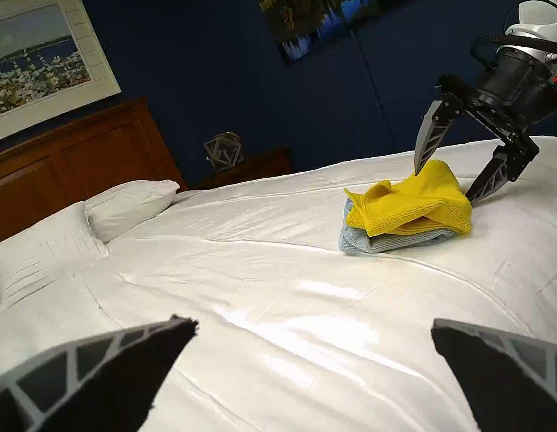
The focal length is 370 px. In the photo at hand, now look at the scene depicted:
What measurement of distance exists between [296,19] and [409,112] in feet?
2.323

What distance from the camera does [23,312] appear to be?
0.844 m

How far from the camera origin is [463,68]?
1242mm

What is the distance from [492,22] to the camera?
1.089 meters

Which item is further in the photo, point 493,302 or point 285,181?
point 285,181

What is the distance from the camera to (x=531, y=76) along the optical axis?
1.086 ft

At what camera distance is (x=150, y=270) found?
73.1 cm

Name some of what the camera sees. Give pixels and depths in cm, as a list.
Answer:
- pale blue towel (386, 241): 41.3 cm

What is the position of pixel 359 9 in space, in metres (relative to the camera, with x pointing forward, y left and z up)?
(1.428, -0.322, 0.844)

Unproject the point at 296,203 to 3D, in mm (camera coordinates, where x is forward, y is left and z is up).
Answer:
(730, -36, 25)

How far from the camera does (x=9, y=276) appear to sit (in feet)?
3.615

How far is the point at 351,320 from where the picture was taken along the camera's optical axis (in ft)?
1.063

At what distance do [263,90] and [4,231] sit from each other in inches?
60.22

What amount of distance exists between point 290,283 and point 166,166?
1.868 meters

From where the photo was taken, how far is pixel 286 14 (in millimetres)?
1717

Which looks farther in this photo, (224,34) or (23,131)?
(224,34)

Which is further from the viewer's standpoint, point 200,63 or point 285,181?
point 200,63

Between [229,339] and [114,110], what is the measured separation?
1.957 meters
